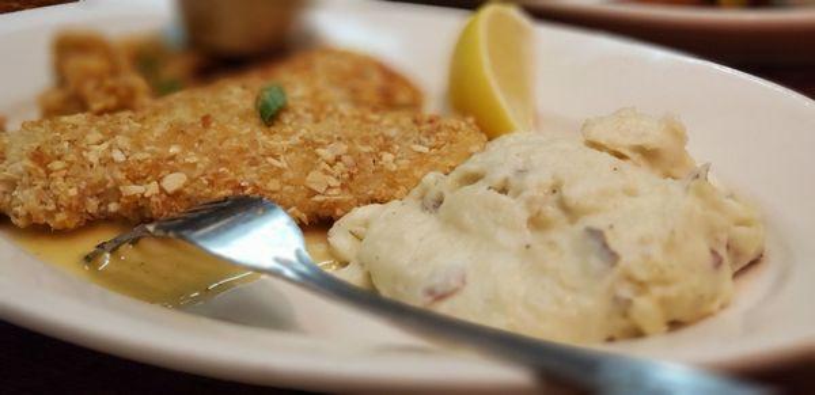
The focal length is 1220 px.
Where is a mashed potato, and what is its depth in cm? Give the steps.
Pixel: (561, 236)
Opposite edges: (333, 249), (761, 224)
Size in the image = sqrt((761 - 333)^2 + (249 - 224)^2) = 429 px
Actual size: about 11.0 cm
Distance from the camera = focal length * actual size / size in the image = 1220 * 11.0 / 429 = 31.3 cm
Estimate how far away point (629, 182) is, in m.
0.32
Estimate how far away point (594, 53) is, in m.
0.44
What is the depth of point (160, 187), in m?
0.35
